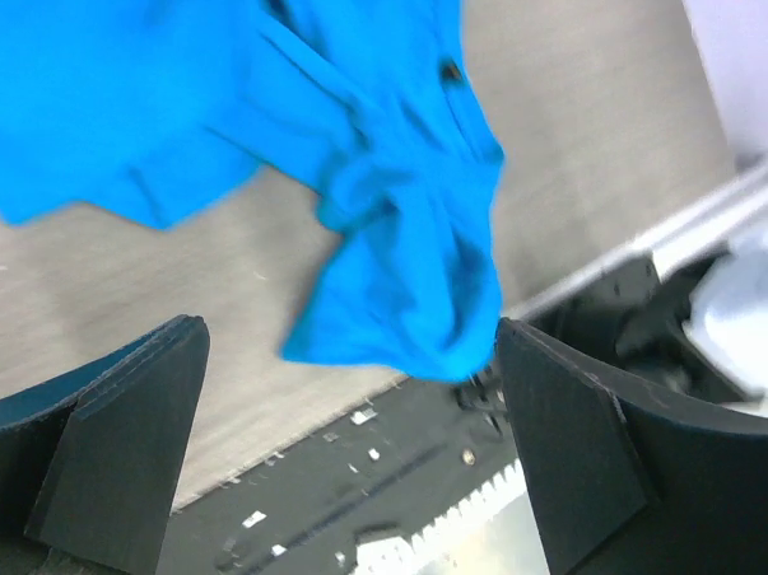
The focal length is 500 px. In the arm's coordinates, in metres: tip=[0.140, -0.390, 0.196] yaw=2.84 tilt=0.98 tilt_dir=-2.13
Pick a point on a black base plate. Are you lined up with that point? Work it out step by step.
Black base plate: pixel (335, 499)
Where the gripper would land if lowered straight down: (252, 316)
Offset right in the picture ≈ 0.056 m
Offset up in the picture ≈ -0.124 m
Picture right, in the arm's axes = (cos(yaw), sin(yaw)) = (cos(2.84), sin(2.84)) = (-0.955, 0.297)
Picture up, in the arm's axes = (-sin(yaw), cos(yaw)) = (-0.297, -0.955)
Move = offset right × picture right + offset up × picture up = 0.056 × (-0.955, 0.297) + (-0.124) × (-0.297, -0.955) = (-0.017, 0.135) m
New position = tip + move = (0.140, -0.390) + (-0.017, 0.135) = (0.123, -0.255) m
Distance to move = √((-0.017)² + 0.135²) = 0.136 m
Lined up (within 0.02 m)? 0.136 ≥ 0.02, so no
